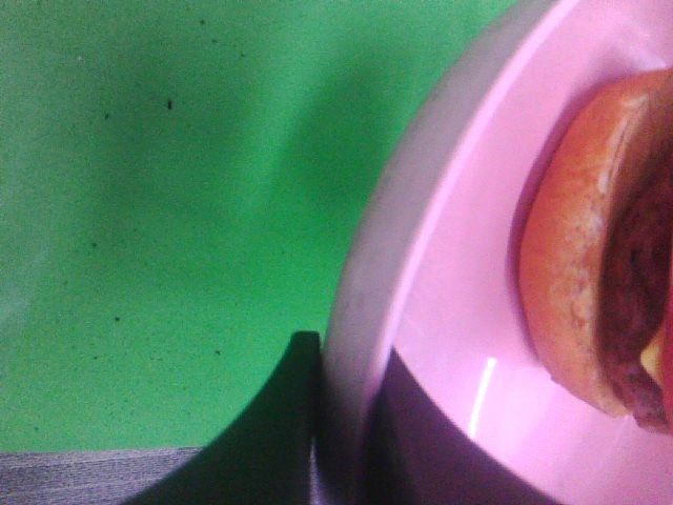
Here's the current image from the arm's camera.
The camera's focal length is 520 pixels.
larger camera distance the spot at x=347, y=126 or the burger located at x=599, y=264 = The spot at x=347, y=126.
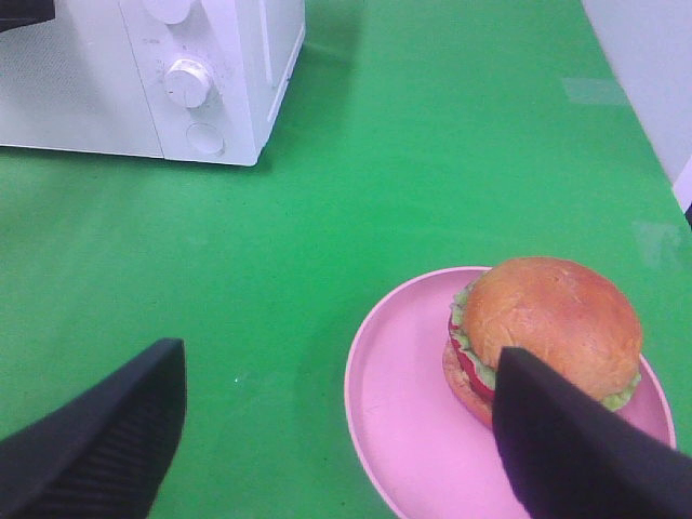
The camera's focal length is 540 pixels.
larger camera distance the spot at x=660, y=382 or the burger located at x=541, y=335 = The spot at x=660, y=382.
